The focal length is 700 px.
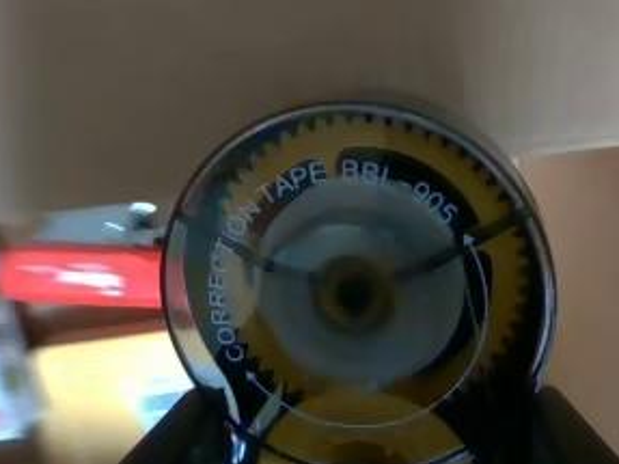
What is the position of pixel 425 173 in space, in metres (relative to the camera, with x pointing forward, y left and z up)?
(0.083, -0.014, 0.007)

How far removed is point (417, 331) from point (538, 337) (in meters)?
0.015

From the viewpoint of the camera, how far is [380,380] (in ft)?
0.284

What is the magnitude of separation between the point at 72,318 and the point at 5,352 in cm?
1.8

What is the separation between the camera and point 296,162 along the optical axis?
0.279ft

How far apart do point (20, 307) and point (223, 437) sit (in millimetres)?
133

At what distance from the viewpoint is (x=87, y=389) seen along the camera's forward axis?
202mm

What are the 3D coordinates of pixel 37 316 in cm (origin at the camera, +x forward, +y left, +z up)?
(19.9, 7.3, -2.2)

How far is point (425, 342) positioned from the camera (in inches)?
3.37

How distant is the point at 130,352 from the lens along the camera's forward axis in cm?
19.8

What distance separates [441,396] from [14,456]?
16.6cm

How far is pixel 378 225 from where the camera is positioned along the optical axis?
0.084 m

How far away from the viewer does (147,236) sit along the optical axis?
0.187 metres

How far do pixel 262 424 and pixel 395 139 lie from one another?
0.038 m

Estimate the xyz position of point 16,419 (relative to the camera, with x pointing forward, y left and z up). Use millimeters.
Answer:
(195, 77, -49)

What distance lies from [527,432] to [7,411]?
6.11 inches

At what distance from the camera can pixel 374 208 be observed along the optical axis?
0.276 feet

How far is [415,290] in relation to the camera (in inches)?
3.34
